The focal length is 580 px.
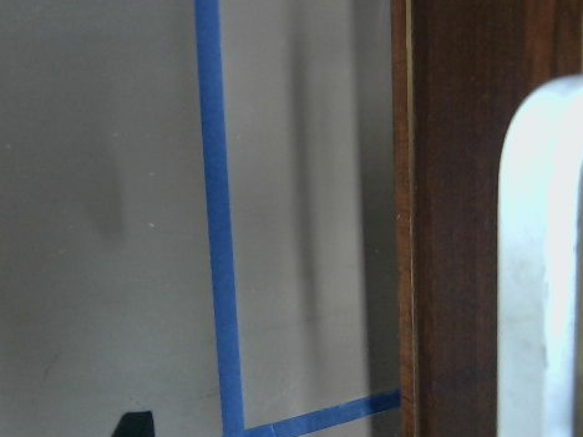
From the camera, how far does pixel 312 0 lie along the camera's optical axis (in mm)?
245

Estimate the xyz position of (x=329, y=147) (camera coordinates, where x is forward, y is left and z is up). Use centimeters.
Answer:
(25.7, -1.7, 3.2)

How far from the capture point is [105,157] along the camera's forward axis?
21.6 centimetres

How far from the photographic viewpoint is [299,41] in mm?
244

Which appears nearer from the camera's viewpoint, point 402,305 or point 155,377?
point 155,377

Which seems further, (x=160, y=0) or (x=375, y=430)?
(x=375, y=430)

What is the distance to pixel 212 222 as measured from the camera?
0.778ft

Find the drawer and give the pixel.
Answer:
[460,225]

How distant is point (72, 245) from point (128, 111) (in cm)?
5.5

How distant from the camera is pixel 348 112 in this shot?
0.849ft

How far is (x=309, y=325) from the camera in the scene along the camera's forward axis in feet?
0.864

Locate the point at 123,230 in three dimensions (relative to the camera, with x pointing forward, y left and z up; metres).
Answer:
(0.222, 0.065, -0.005)

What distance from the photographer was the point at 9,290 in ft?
0.678

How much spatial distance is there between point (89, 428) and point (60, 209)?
87 mm

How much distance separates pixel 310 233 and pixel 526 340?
0.131 meters

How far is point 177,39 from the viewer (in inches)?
8.74

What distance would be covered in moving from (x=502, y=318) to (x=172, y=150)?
0.139m
